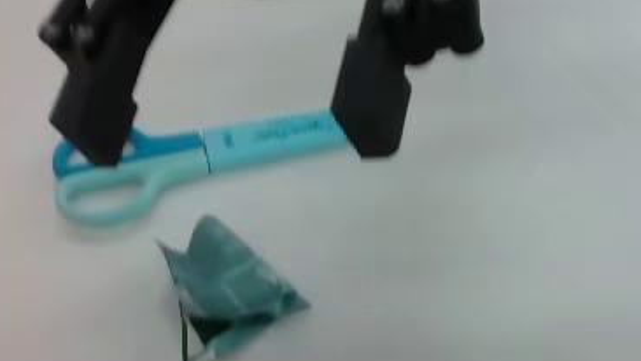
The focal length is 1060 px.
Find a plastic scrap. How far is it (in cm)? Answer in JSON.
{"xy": [228, 298], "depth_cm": 32.9}
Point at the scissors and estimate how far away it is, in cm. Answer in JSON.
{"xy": [198, 149], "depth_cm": 37.9}
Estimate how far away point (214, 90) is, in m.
0.41
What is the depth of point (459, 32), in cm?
22.8
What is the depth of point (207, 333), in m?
0.33
